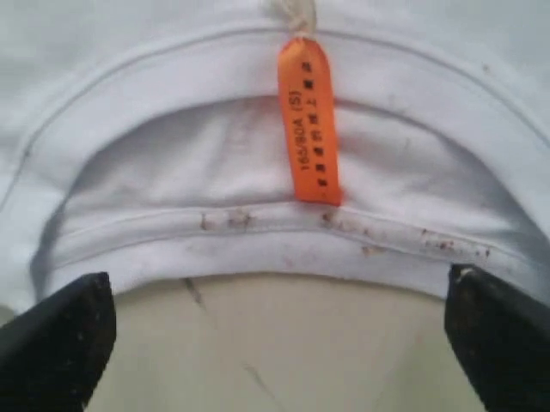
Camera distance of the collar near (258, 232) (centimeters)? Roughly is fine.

14cm

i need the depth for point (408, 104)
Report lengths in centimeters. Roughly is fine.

13cm

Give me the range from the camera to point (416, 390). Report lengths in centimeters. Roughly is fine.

15cm

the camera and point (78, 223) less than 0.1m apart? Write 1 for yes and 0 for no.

0

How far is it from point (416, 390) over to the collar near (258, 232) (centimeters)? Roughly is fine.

8cm

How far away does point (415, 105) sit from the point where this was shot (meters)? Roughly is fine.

0.13m

